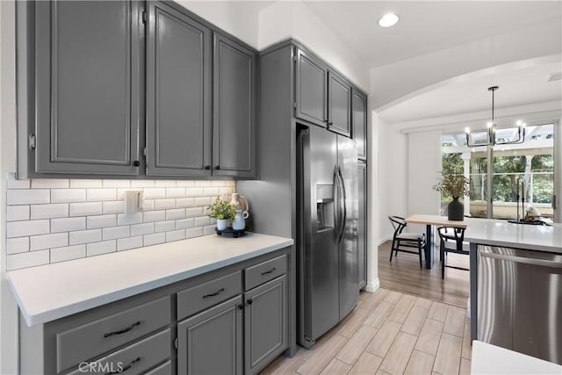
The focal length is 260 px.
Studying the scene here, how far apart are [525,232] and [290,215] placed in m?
2.15

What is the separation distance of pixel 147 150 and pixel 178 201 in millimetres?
583

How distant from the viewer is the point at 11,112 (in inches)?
51.7

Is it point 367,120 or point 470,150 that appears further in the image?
point 470,150

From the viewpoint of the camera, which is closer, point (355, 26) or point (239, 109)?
point (239, 109)

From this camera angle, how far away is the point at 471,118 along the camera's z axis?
17.7 ft

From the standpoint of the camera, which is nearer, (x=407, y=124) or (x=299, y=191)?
(x=299, y=191)

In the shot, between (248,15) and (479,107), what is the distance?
4.96 metres

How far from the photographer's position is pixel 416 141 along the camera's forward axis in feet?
20.4

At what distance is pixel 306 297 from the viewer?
7.08ft

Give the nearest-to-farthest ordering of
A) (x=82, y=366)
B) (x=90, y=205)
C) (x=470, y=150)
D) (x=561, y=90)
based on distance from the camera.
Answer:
1. (x=82, y=366)
2. (x=90, y=205)
3. (x=561, y=90)
4. (x=470, y=150)

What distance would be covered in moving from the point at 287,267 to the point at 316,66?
1.77 m

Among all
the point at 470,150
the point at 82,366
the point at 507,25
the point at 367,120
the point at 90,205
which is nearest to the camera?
the point at 82,366

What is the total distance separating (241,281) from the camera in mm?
1653

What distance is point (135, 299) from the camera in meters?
1.18

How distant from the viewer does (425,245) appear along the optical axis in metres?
4.39

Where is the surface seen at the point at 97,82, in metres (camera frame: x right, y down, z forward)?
(-0.96, -0.54, 1.37)

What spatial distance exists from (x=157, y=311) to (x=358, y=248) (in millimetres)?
2358

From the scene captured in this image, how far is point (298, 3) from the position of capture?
216cm

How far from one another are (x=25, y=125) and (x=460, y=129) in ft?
22.2

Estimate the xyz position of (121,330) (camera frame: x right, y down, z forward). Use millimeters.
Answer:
(-680, 611, 1123)

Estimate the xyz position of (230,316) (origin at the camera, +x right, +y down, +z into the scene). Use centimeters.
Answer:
(-30, 78, 158)

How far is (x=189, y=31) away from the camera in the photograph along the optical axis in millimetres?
1787
